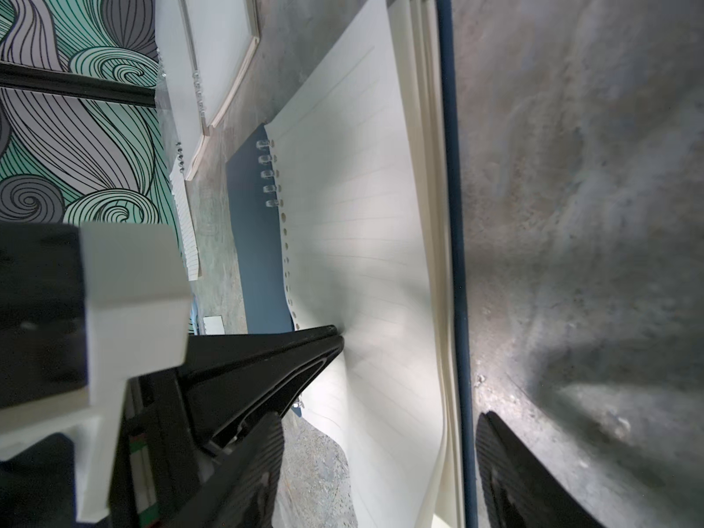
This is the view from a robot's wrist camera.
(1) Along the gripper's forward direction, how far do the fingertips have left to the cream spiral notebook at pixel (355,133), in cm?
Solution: 9.7
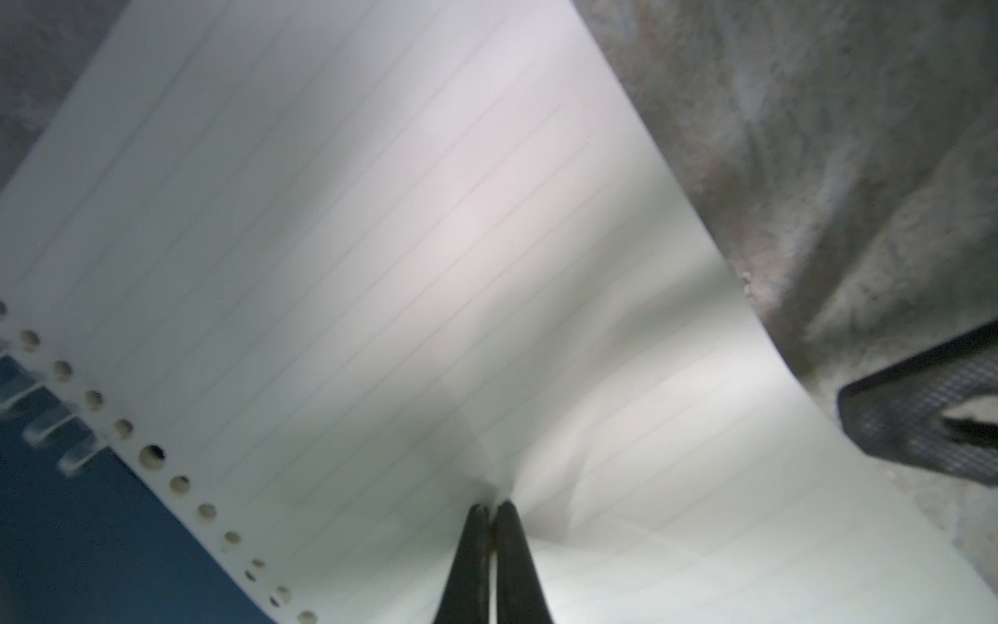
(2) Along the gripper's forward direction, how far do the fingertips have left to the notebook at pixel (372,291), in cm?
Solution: 0.8
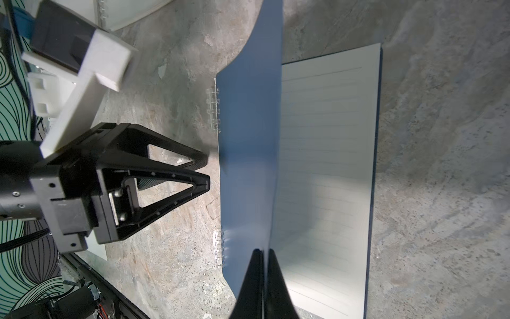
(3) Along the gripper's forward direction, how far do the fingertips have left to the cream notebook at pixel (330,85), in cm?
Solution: 9.1
